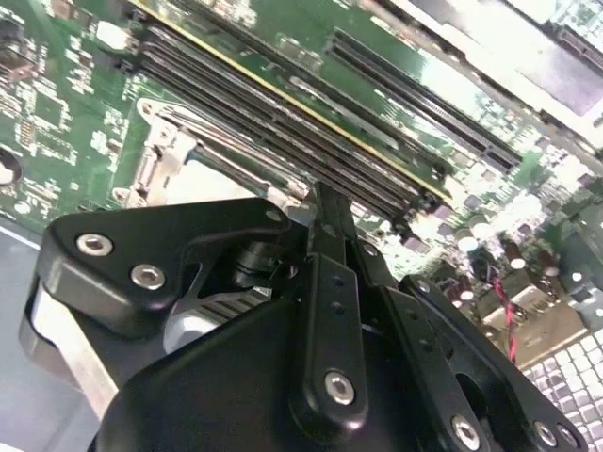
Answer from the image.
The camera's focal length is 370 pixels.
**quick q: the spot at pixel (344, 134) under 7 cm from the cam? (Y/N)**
N

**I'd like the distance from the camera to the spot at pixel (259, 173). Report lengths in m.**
0.179 m

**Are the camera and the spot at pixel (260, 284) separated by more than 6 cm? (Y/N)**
Y

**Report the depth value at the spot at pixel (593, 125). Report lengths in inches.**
3.2 in

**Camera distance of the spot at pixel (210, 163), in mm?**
178 mm

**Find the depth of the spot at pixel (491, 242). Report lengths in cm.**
18.1 cm

